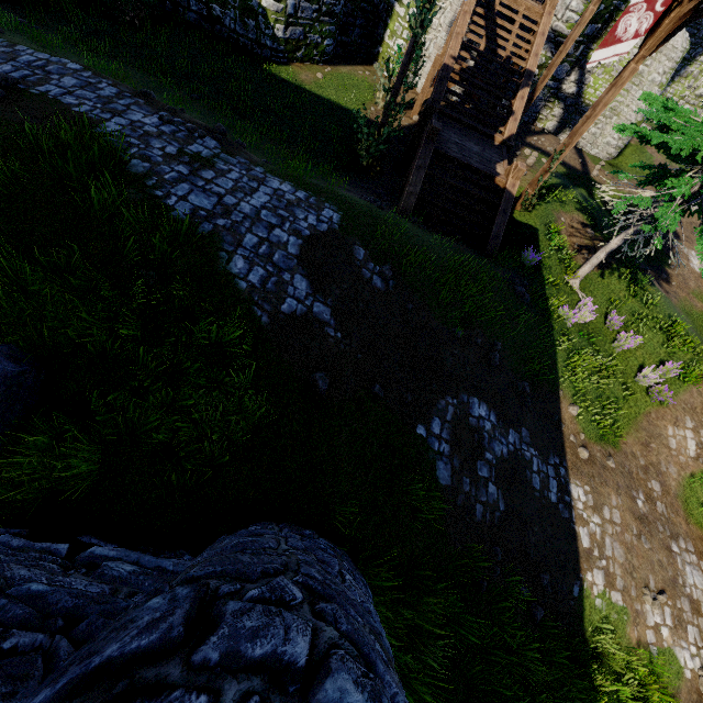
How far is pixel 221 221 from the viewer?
586 cm

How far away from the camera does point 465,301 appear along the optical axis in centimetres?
816

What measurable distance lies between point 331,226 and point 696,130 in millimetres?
9672

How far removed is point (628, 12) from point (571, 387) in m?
9.35

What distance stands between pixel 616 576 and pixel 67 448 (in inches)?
429

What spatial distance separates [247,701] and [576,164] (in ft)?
78.9

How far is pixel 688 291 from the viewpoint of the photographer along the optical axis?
55.2 feet

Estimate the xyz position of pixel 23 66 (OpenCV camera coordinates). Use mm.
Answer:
(-6337, -5509, 6793)

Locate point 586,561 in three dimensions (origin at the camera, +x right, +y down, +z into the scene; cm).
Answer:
(527, 473, 790)

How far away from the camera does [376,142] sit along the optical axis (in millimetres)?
12203

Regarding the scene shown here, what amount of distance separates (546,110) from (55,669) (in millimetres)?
27214

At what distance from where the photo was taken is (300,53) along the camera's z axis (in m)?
16.2

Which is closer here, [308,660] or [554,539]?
[308,660]

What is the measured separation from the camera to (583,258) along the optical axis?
1414 cm

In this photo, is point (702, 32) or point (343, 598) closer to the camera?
point (343, 598)

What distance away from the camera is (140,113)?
6.86 metres

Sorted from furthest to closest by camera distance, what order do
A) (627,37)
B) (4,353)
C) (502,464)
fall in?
1. (627,37)
2. (502,464)
3. (4,353)

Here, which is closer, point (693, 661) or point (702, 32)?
point (693, 661)

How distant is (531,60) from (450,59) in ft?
10.6

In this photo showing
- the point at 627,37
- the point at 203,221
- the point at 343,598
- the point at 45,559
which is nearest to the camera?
the point at 343,598

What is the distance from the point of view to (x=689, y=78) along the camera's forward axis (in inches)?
969

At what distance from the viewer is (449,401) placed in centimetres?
711

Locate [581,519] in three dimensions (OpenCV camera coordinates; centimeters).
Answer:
(546, 397, 834)
